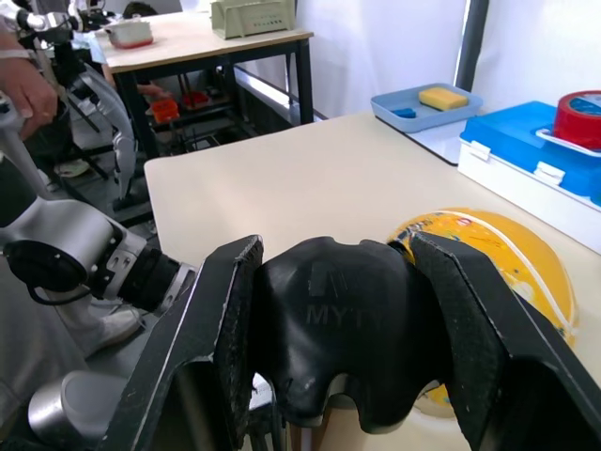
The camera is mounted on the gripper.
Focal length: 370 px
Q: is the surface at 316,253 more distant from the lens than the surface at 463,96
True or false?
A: false
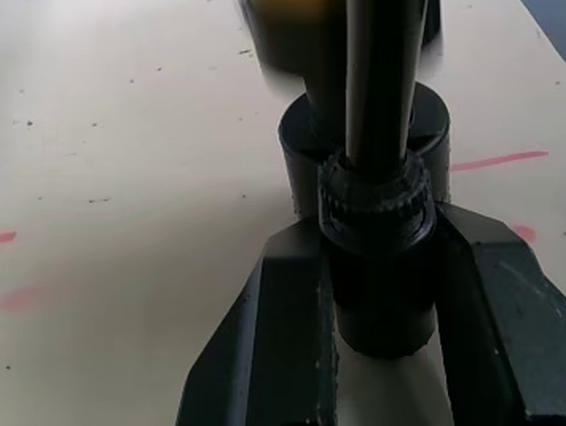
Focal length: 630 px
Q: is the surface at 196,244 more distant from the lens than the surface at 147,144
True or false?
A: false
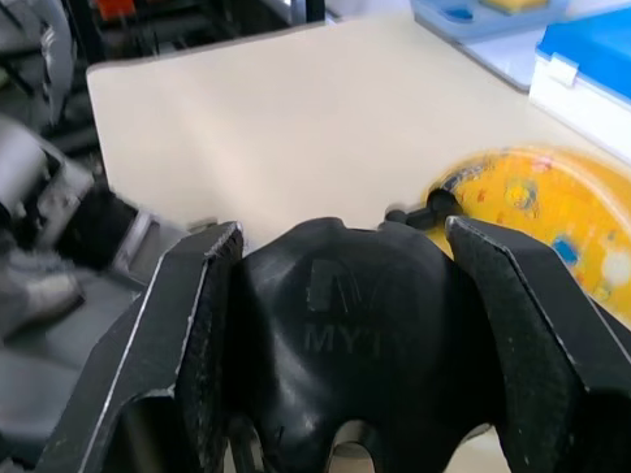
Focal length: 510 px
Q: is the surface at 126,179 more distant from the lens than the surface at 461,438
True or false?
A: true
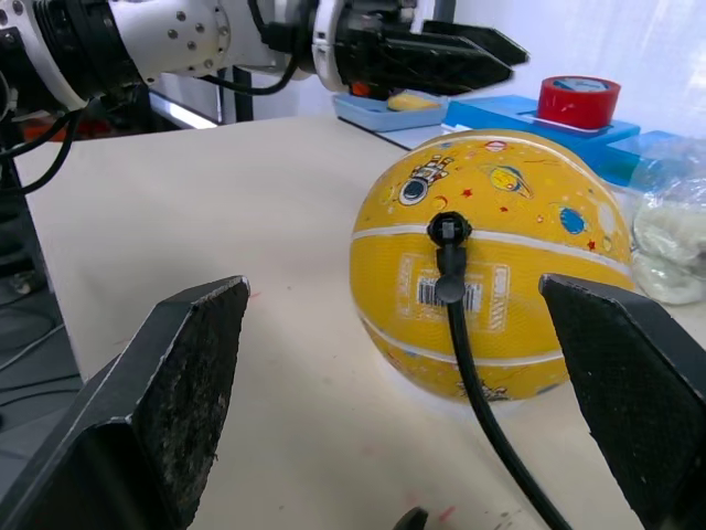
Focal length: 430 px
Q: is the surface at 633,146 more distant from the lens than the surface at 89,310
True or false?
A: true
